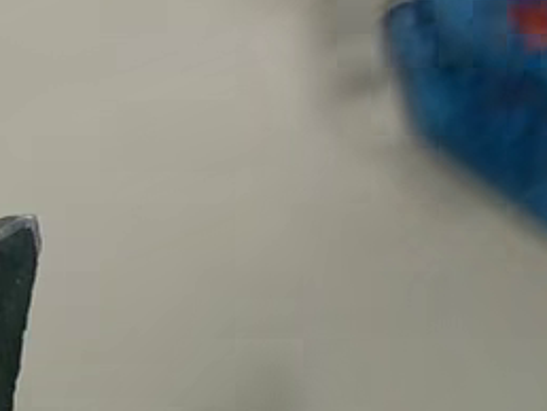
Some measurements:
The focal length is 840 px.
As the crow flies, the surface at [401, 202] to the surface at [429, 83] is 44 millimeters.
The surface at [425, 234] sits 233 millimeters from the camera.
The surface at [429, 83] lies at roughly 264 millimeters from the camera.
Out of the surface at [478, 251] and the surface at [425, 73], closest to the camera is the surface at [478, 251].
